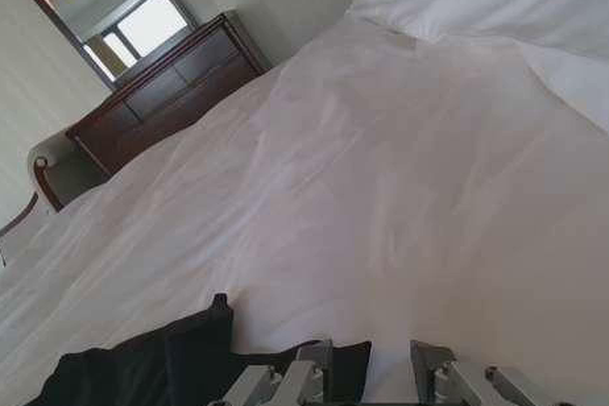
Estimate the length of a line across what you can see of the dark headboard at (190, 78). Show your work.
Real span ≈ 111.6 cm
Edges: (88, 153), (248, 37)
Span in pixels = √((248 − 88)² + (153 − 37)²) = 198 px
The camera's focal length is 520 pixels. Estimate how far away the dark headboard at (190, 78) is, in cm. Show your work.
Depth = focal length × real span / span in pixels = 520 × 111.6 / 198 = 293.1 cm
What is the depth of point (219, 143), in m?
0.849
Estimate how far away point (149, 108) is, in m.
2.828
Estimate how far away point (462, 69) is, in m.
0.451
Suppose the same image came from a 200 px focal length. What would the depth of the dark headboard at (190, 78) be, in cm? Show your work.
Depth = focal length × real span / span in pixels = 200 × 111.6 / 198 = 112.7 cm
